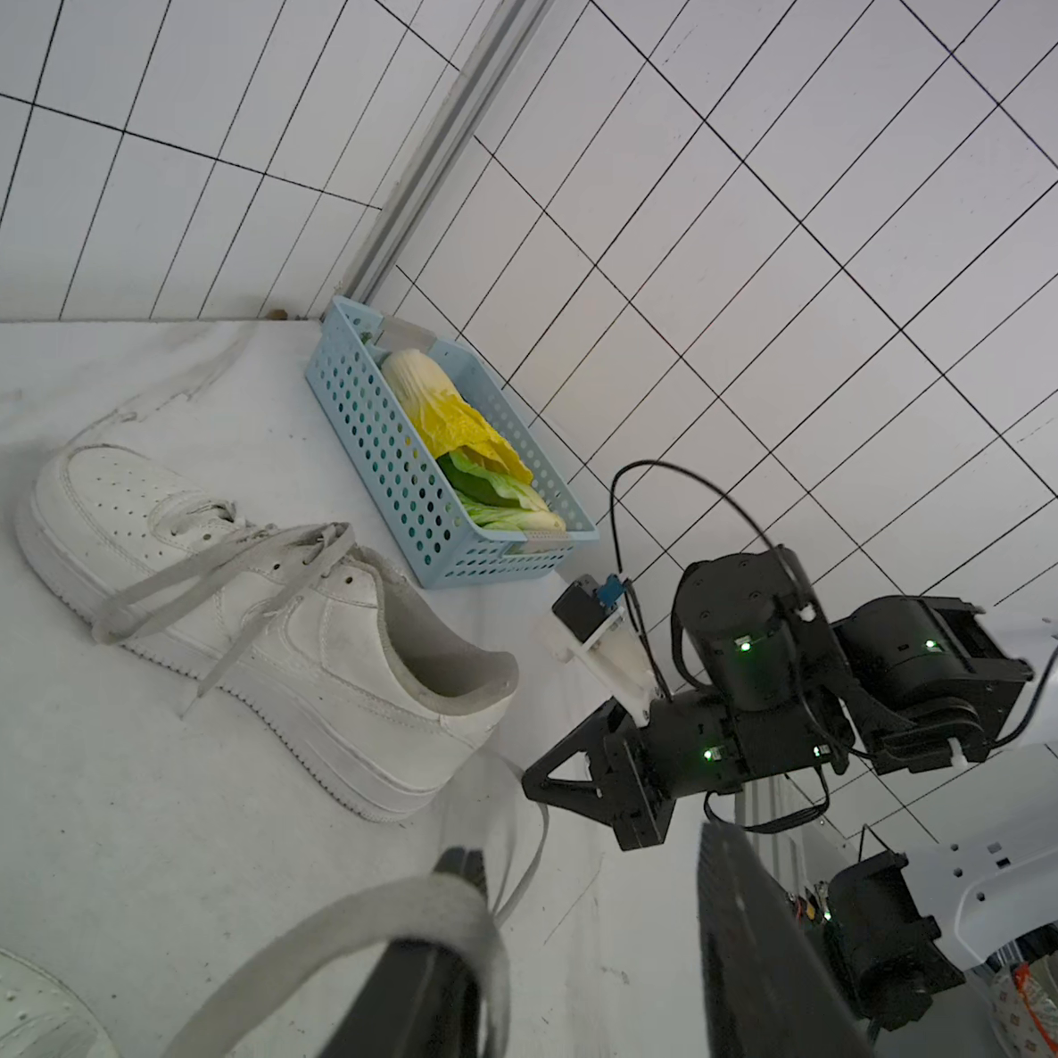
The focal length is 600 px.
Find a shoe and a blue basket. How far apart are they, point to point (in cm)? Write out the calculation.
Shoe: at (287, 617), depth ≈ 30.5 cm
Blue basket: at (459, 554), depth ≈ 48.6 cm
Gap across the image ≈ 6.3 cm
Depth gap = 48.6 − 30.5 = 18.1 cm
Total distance = √(gap across the image² + depth gap²) = √(6.3² + 18.1²) = 19.2 cm
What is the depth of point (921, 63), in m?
0.515
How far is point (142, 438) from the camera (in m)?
0.412
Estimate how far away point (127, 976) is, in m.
0.243
